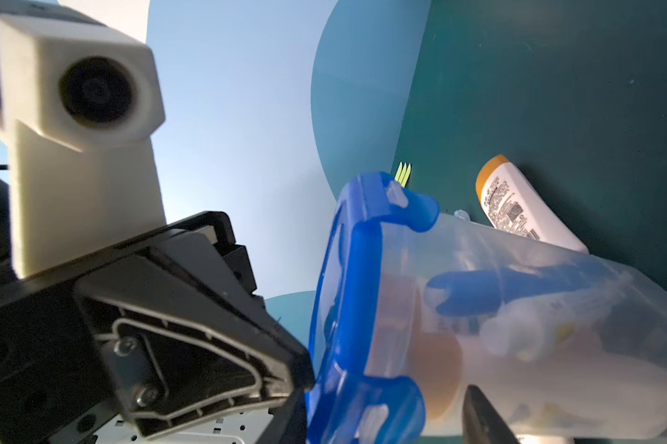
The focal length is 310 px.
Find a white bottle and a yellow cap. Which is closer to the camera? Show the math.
White bottle: at (515, 209), depth ≈ 21.2 cm
Yellow cap: at (481, 180), depth ≈ 26.5 cm
Comparison: 21.2 < 26.5
Answer: white bottle
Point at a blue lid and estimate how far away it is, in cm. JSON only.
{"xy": [347, 395], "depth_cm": 8.4}
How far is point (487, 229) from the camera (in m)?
0.123
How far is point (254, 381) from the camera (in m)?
0.097
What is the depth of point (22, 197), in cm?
10.1
